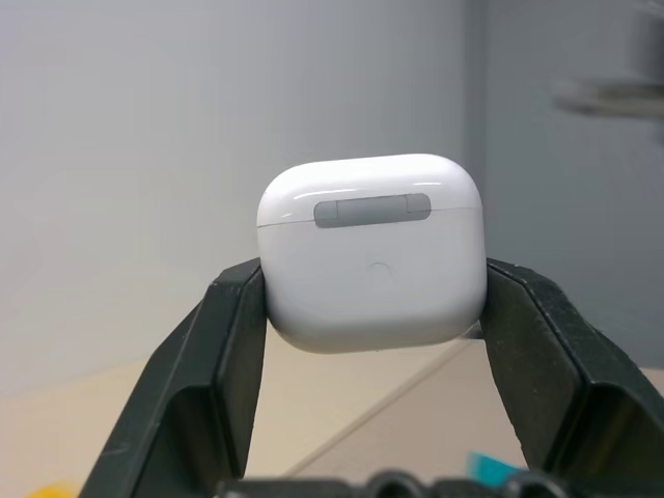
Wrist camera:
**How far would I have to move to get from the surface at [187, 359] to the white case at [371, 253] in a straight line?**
approx 1.7 in

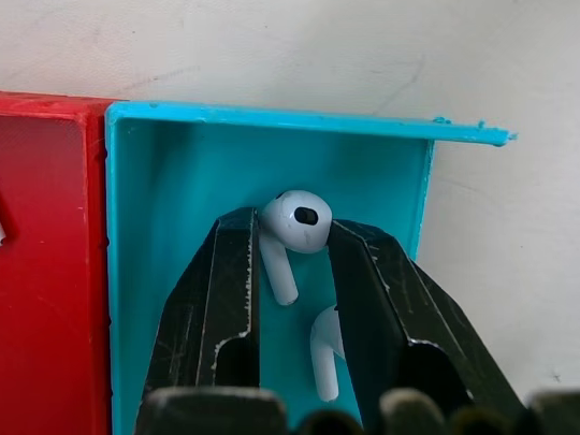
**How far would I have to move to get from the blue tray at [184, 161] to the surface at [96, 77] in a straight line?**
approx 1.1 in

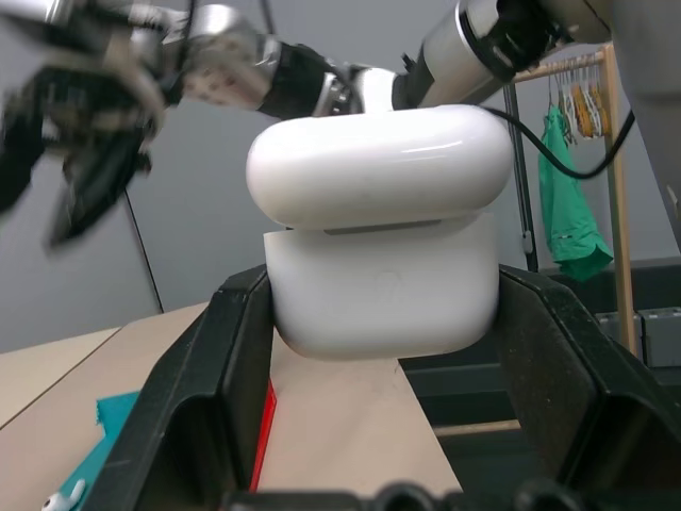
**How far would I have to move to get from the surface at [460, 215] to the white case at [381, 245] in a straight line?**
approx 0.7 in

